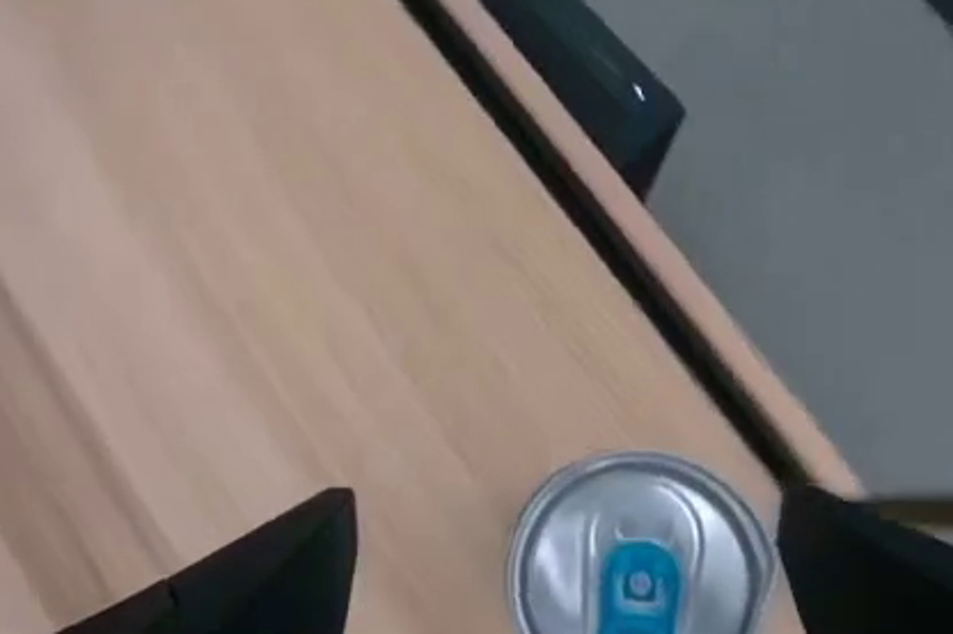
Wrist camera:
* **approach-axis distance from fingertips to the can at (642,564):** 0.03 meters.
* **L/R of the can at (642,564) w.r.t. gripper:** Right.
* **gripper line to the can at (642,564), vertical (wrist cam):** 0.03 meters down.
